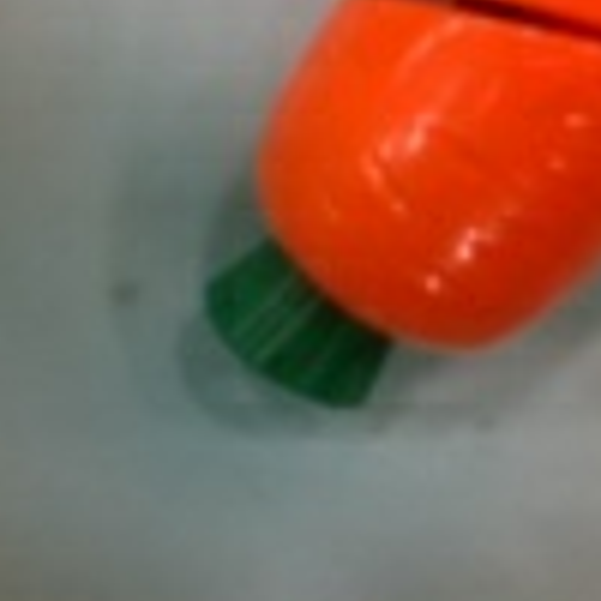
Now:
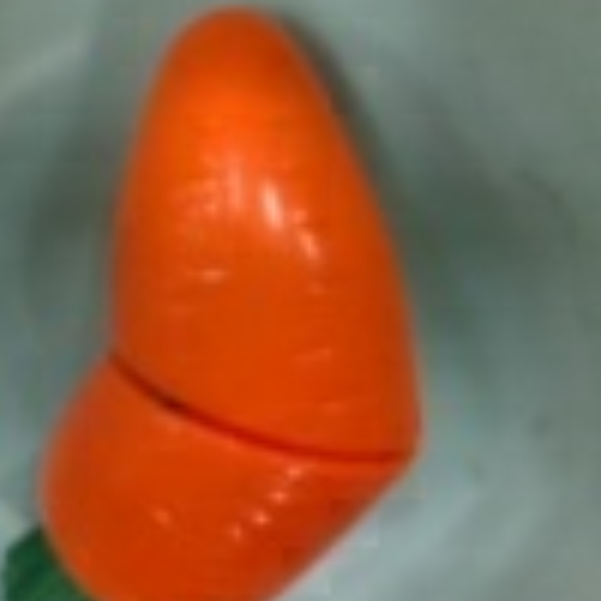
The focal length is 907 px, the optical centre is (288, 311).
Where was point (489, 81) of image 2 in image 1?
out of view
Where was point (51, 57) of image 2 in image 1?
out of view
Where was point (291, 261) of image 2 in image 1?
out of view
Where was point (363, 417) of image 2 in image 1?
out of view
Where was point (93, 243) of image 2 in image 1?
out of view
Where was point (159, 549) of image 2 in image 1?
[437, 209]
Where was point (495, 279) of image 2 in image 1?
out of view
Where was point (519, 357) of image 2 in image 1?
out of view
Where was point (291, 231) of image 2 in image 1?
out of view
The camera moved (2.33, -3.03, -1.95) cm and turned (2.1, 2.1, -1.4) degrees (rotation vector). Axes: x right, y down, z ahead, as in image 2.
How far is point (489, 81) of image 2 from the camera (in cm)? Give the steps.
Same point in image 1: out of view, so can't triangulate
Depth: about 10.8 cm
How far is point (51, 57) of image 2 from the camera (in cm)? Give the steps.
Same point in image 1: out of view, so can't triangulate
Depth: about 10.9 cm
